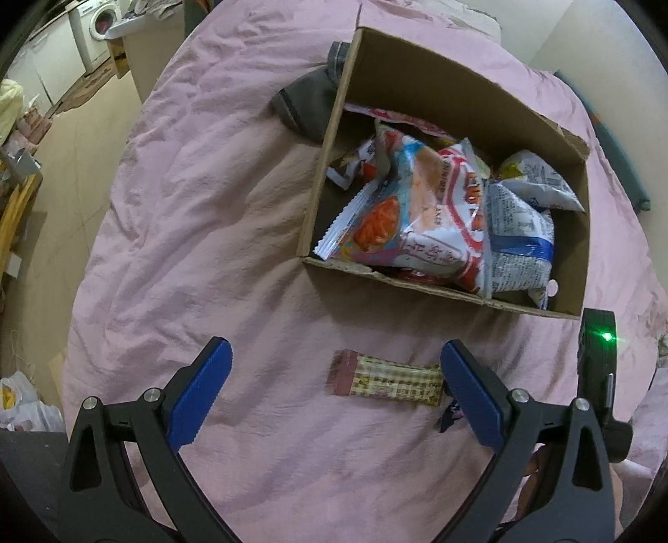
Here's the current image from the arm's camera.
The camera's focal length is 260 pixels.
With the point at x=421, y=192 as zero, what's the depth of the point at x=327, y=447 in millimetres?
23
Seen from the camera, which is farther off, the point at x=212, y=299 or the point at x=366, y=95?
point at x=366, y=95
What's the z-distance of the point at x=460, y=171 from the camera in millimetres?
138
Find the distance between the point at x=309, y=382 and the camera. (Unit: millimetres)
181
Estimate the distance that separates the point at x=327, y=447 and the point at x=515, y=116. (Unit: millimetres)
335
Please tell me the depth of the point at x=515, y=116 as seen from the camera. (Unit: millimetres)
169
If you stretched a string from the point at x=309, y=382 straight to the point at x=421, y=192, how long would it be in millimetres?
154
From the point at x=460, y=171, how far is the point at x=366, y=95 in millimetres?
143
